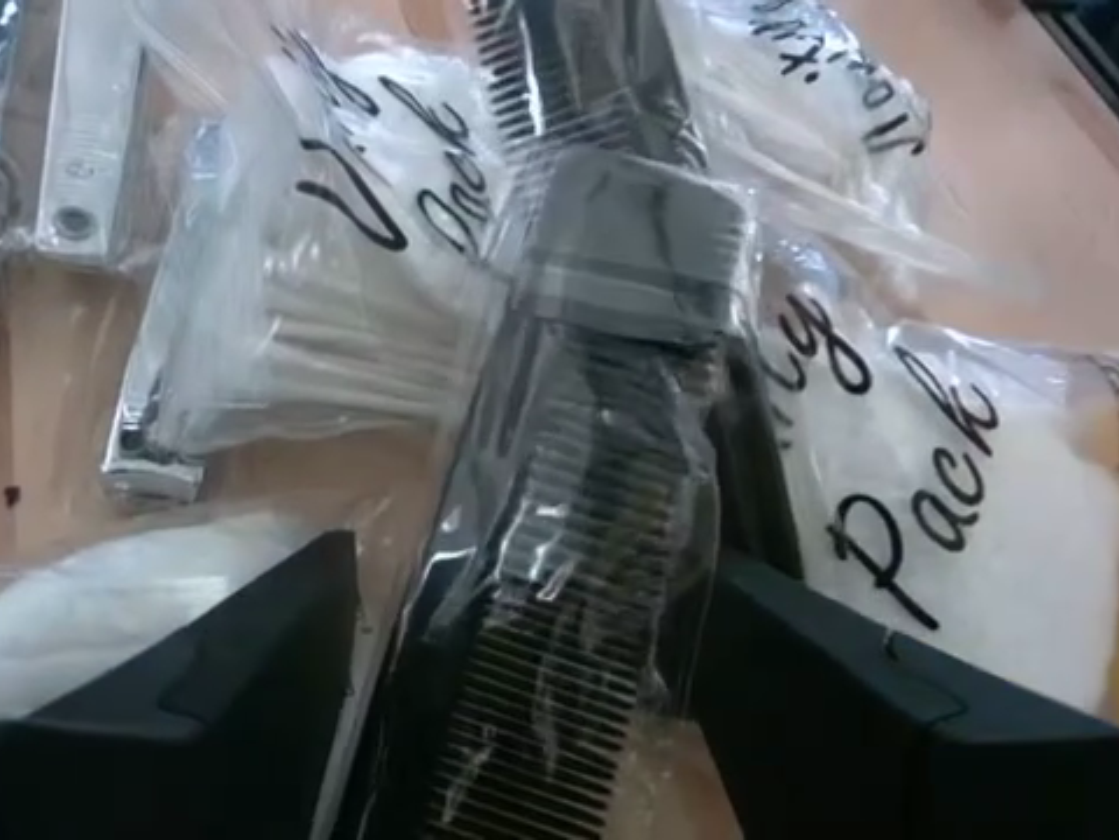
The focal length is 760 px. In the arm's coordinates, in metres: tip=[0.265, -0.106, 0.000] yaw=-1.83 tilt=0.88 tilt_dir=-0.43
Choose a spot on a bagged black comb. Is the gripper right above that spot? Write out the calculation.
Bagged black comb: pixel (579, 444)
Going straight down, the gripper lands at: (524, 558)
Error right in the image: about -0.001 m
Error up in the image: about 0.004 m
Image right, in the arm's axes = (cos(yaw), sin(yaw)) = (cos(-1.83), sin(-1.83)) = (-0.256, -0.967)
Image up, in the arm's axes = (-sin(yaw), cos(yaw)) = (0.967, -0.256)
Move = error right * image right + error up * image up = -0.001 * (-0.256, -0.967) + 0.004 * (0.967, -0.256) = (0.004, 0.000) m
New position = tip + move = (0.265, -0.106) + (0.004, 0.000) = (0.269, -0.106) m
Length of the move = sqrt(0.004^2 + 0.000^2) = 0.004 m
Lined up (within 0.02 m)? 0.004 < 0.02, so yes
